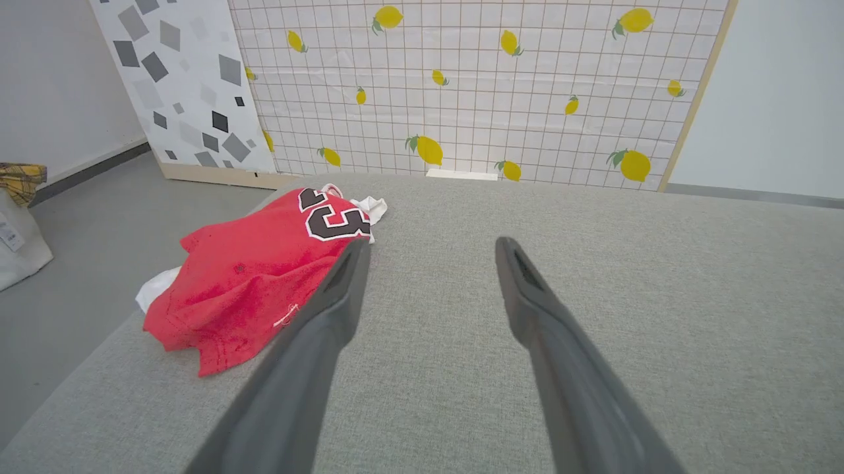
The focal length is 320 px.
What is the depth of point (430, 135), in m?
0.96
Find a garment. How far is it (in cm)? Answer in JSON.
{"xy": [257, 276], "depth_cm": 24.7}
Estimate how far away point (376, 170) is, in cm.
106.3
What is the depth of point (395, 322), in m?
0.26
